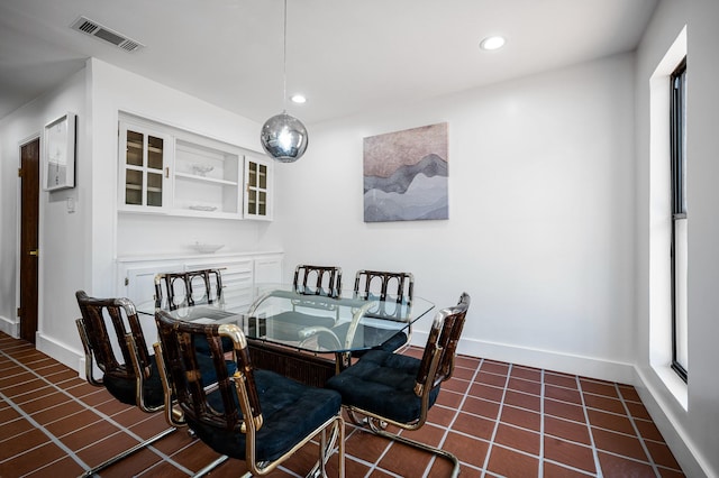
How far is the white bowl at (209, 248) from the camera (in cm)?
382.2
